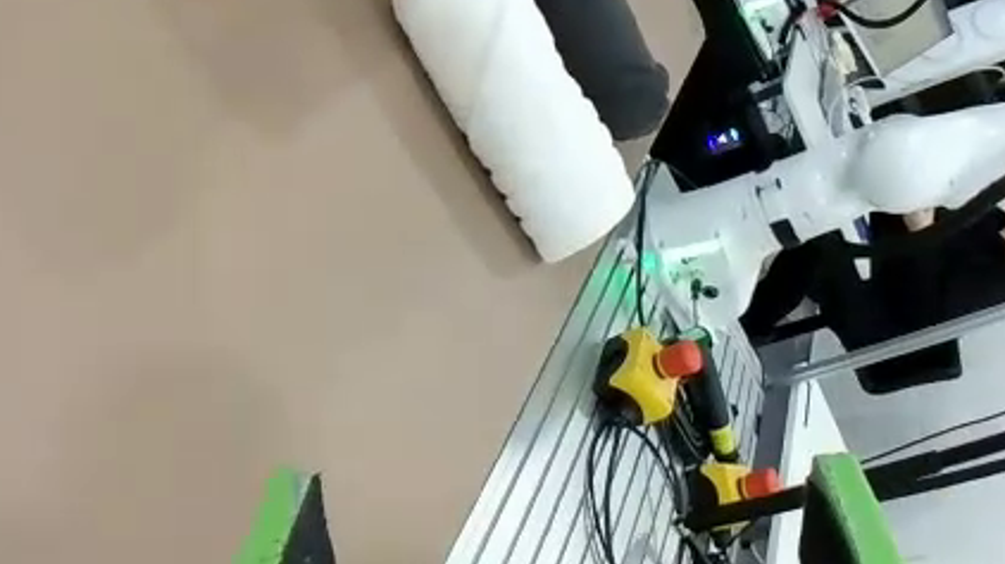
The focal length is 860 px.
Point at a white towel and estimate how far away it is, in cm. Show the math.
Location: (467, 10)
Opposite edges: (461, 127), (566, 71)
Span in pixels = √((566 - 461)² + (127 - 71)²) = 119 px
True span ≈ 7.6 cm
Depth = focal length · true span / span in pixels = 860 · 7.6 / 119 = 54.9 cm
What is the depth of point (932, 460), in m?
0.744
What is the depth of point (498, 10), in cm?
51.9
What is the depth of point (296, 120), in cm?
43.4
